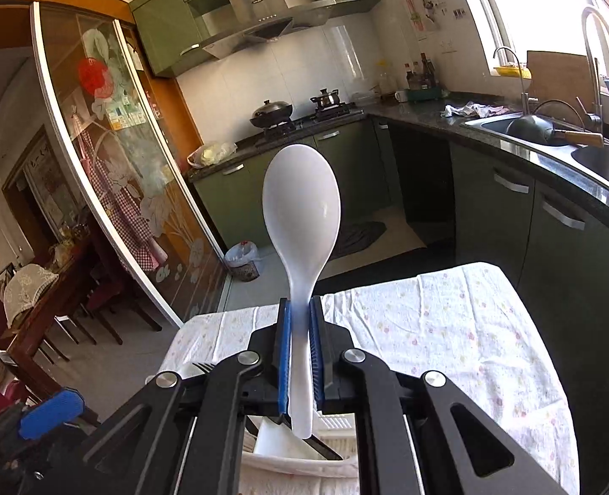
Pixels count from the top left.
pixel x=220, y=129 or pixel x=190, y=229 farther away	pixel x=220, y=129
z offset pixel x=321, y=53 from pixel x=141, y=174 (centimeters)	55
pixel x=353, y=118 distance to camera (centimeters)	151
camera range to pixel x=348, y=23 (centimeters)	156
